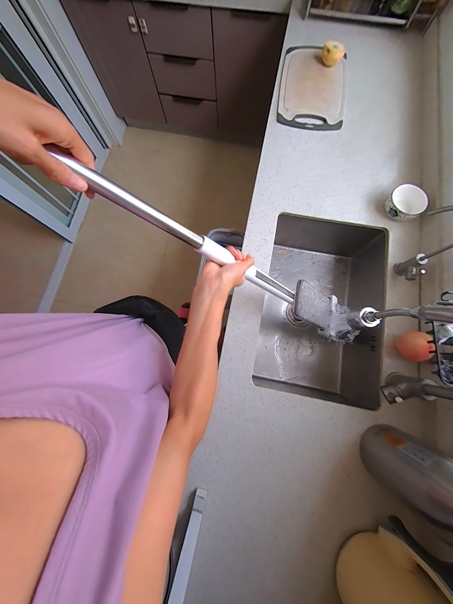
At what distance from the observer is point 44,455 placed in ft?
0.56

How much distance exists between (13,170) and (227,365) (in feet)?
4.58

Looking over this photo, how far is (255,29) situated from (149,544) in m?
1.78

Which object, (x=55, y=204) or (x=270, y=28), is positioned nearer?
(x=270, y=28)

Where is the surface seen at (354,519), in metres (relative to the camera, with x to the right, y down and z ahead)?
(0.301, 0.513, 0.498)

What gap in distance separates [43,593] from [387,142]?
1.15m

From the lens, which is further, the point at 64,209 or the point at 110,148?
the point at 110,148

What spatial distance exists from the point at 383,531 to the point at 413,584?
8.8 cm

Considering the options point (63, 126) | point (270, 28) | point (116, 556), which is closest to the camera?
point (116, 556)

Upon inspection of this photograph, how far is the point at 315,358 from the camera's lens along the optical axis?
78.8 cm

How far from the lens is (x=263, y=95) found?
1.30 metres

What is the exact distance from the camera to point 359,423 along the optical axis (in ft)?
1.79

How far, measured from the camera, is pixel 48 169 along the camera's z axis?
205 millimetres

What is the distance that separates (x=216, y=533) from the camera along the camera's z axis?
50.6 cm

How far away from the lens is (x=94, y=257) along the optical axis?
1.58 m

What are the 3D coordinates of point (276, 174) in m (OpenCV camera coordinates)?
(0.168, -0.428, 0.713)

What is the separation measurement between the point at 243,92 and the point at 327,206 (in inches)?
46.64

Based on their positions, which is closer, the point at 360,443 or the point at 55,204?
the point at 360,443

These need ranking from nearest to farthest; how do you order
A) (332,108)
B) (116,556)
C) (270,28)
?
(116,556) → (332,108) → (270,28)

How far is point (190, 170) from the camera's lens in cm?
168.9

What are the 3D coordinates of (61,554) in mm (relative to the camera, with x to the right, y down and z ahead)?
(-100, 154, 129)

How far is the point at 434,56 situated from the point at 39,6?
1603mm

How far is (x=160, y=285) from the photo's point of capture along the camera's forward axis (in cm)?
163.1
